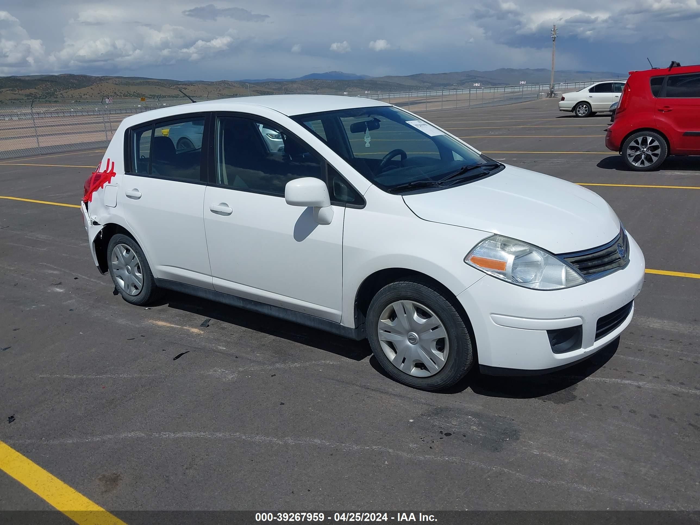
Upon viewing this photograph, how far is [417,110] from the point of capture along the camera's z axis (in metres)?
41.7

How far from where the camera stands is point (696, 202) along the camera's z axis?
857 cm

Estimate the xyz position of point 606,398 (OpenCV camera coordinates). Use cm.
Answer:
(154, 82, 367)

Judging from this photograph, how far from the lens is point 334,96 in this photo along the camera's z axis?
5.19 m

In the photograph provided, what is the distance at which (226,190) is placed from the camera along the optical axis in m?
4.48

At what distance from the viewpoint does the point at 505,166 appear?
15.9ft

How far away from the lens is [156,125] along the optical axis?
5.12 m

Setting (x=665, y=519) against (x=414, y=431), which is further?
(x=414, y=431)

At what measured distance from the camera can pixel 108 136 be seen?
90.7ft

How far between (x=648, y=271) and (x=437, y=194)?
10.3 ft

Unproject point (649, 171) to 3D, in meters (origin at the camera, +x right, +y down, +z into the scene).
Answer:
(5.51, -1.67, 11.24)

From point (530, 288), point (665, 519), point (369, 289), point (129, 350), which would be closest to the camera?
point (665, 519)

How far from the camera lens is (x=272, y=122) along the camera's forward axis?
4328mm

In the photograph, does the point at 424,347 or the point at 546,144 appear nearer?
the point at 424,347

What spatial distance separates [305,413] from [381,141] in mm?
2035

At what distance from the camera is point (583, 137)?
1766 cm

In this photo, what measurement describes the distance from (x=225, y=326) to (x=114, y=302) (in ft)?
4.66

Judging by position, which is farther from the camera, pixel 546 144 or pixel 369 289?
pixel 546 144

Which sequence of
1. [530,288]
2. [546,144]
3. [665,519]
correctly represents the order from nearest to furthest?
[665,519], [530,288], [546,144]

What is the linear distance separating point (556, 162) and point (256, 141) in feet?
32.9

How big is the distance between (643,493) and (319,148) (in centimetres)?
270

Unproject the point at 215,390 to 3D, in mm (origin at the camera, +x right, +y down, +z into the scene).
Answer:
(-885, 840, 4000)

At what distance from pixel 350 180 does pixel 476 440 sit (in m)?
1.73
